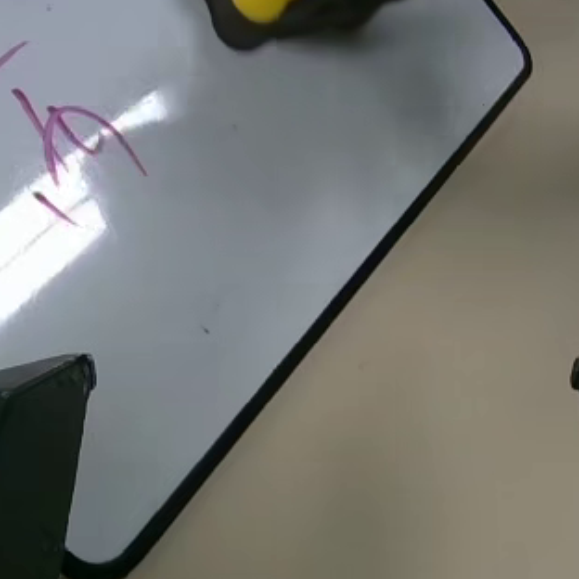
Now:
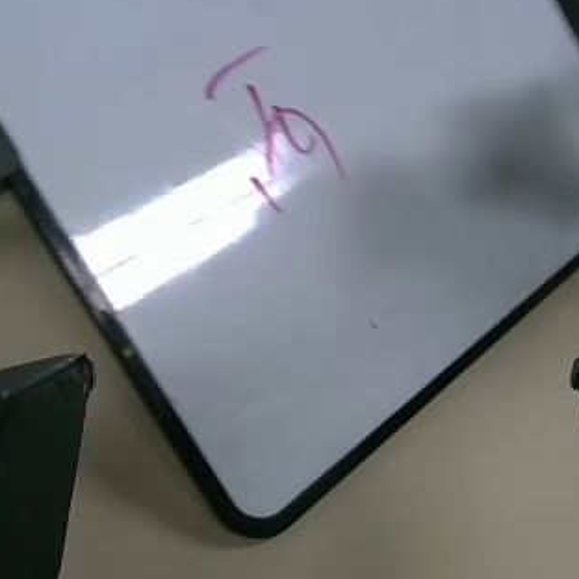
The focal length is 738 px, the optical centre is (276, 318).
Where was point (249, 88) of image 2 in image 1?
[16, 92]
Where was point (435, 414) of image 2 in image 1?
[286, 403]
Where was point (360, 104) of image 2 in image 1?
[151, 85]
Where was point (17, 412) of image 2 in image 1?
on the gripper
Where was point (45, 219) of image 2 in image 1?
out of view
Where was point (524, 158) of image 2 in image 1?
[346, 108]
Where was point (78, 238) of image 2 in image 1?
out of view
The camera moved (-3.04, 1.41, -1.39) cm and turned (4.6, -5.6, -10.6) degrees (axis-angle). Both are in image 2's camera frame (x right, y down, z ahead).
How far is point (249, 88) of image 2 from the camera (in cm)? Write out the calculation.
Match in image 1: (16, 92)
Lens distortion: small
Without the rotation = (16, 92) rotated by (-4.6, 5.6, 10.6) degrees = (137, 125)
Parallax in x = 137 - 249 = -112 px
Pixels from centre = 137 - 276 = -139 px
Depth = (focal length * move right - pixels from centre * move ahead) / parallax = (738 * (-3.04) - (-139) * (-1.39)) / (-112) = (-2243.52 - 193.21) / (-112) = -2436.73 / (-112) = 21.8 cm
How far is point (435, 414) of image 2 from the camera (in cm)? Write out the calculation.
Match in image 1: (286, 403)
Lens distortion: small
Without the rotation = (286, 403) rotated by (-4.6, 5.6, 10.6) degrees = (337, 471)
Parallax in x = 337 - 435 = -98 px
Pixels from centre = 337 - 276 = 61 px
Depth = (focal length * move right - pixels from centre * move ahead) / parallax = (738 * (-3.04) - 61 * (-1.39)) / (-98) = (-2243.52 - (-84.79)) / (-98) = -2158.73 / (-98) = 22.0 cm
